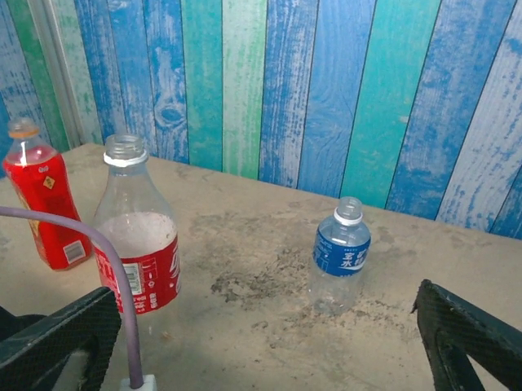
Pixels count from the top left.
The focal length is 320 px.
Would carrying the red bottle @ (x=36, y=195) to the open-necked red-label bottle @ (x=130, y=237) move it farther from the camera or closer to the camera?
closer
Going by the photo, to move the open-necked red-label bottle @ (x=130, y=237) to where the red bottle @ (x=36, y=195) is, would you go right or left?
left
